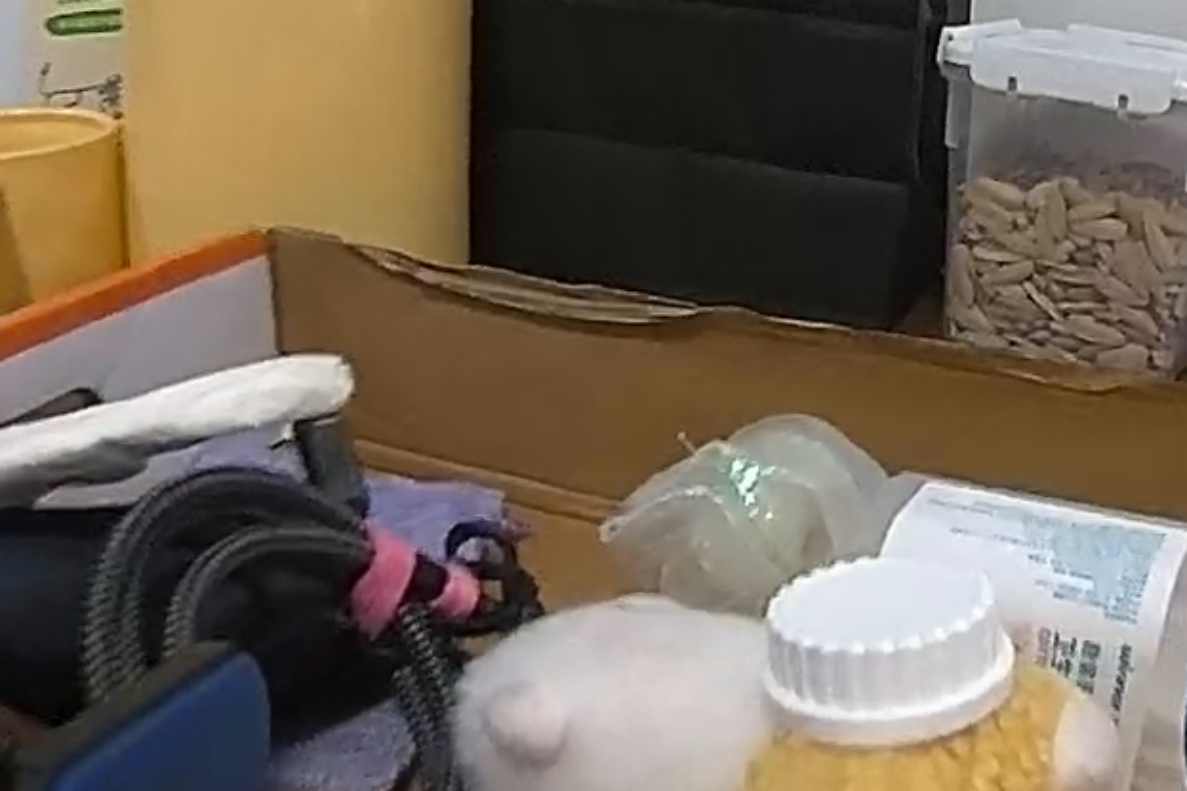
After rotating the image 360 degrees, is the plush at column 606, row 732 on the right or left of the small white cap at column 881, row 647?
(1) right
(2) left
2
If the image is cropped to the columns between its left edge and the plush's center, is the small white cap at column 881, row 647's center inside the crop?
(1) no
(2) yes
1
